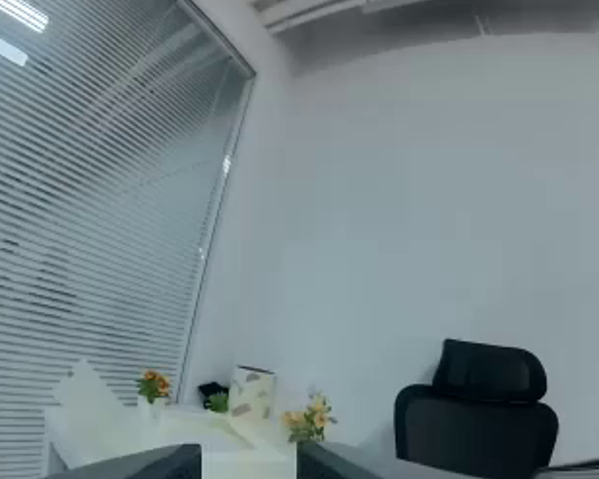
How much further from the lens than the surface at <16, 200> is the surface at <518, 386>?
=> 11.7 centimeters.
I'd like the distance from the camera to the folder at <99, 398>.
=> 49.9 centimeters.
Pick the nearer of the surface at <295, 105> and the surface at <295, 373>.
=> The surface at <295, 373>.
Distance of the surface at <251, 437> from the lens?
=> 59.6 centimeters.
Distance of the surface at <31, 320> from camera < 35 centimeters? True or false?
=> False.
Distance of the surface at <295, 105> relative to the surface at <31, 320>?
=> 163.1 centimeters.
